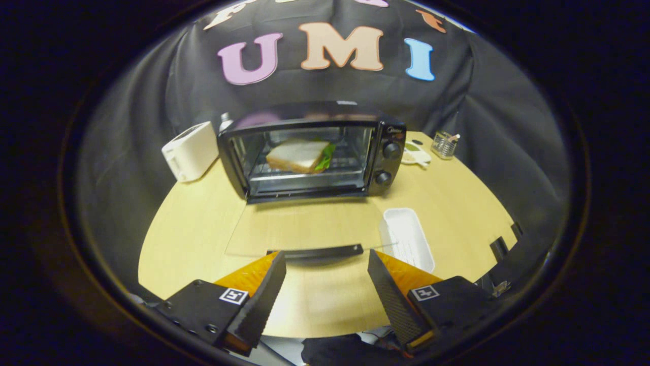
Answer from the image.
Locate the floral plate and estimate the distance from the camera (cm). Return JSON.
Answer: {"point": null, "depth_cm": null}
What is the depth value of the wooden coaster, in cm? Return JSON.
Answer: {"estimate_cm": null}
